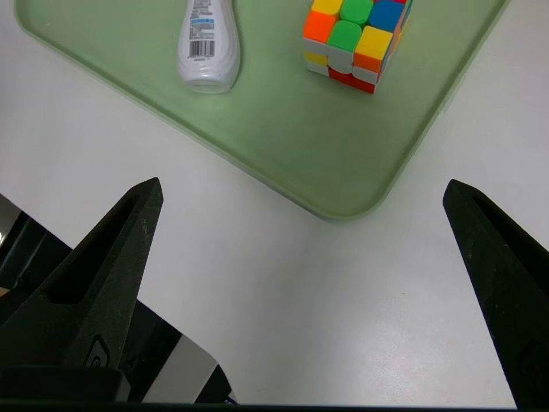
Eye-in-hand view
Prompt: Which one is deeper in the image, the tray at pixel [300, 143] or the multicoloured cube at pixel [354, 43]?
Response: The tray, I'd say.

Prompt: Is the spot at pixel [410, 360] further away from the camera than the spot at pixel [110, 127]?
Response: No.

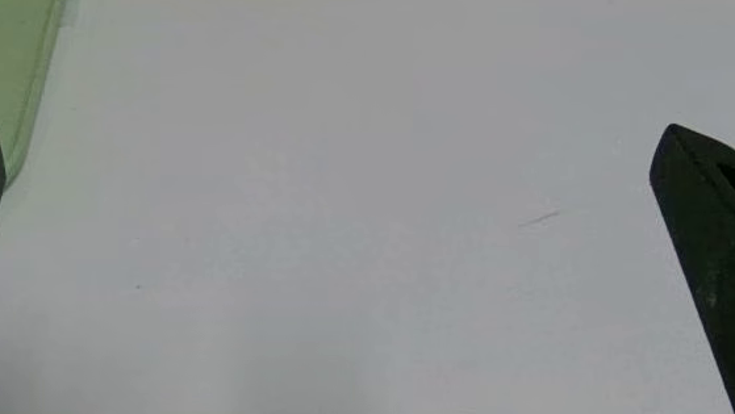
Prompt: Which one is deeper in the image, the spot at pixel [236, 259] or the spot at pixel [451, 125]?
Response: The spot at pixel [451, 125], I'd say.

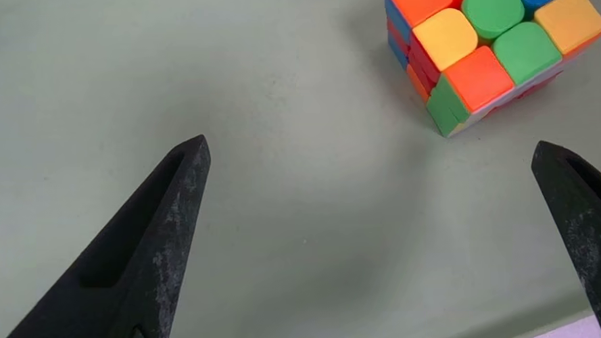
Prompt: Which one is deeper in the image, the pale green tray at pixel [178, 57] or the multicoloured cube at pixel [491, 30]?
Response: The pale green tray, I'd say.

